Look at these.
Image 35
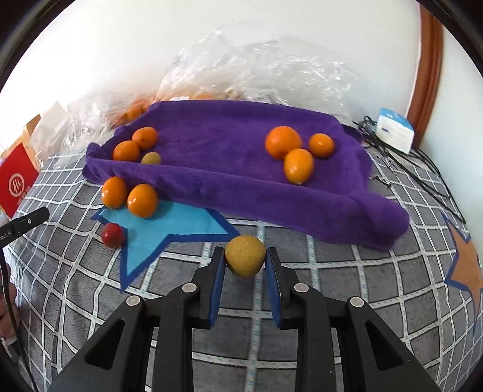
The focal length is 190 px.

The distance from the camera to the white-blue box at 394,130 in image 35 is 266 millimetres.
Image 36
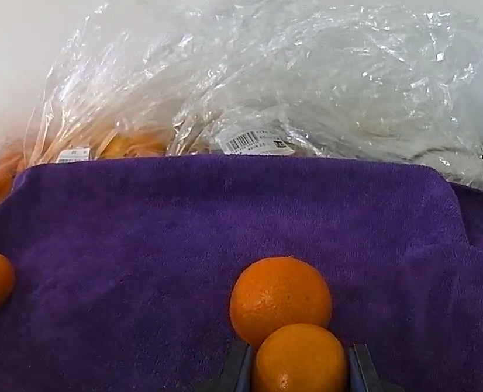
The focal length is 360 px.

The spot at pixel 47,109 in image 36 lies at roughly 351 millimetres from the camera.
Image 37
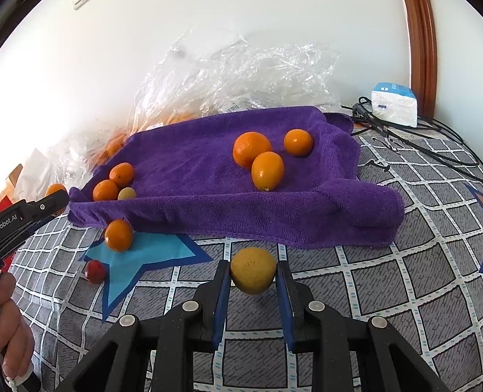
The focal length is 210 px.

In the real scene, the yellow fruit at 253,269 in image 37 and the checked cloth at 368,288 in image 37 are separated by 79 millimetres, point to point.
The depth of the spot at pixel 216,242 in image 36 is 219 millimetres.
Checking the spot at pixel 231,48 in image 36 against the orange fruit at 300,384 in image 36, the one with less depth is the orange fruit at 300,384 in image 36.
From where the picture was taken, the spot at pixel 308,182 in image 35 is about 192 millimetres away.
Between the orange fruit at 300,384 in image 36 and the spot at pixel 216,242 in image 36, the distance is 136 millimetres.
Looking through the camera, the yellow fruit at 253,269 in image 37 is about 104 millimetres away.
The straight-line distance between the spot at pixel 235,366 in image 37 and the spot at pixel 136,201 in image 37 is 160 millimetres.
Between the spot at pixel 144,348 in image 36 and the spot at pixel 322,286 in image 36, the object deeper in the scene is the spot at pixel 144,348 in image 36.
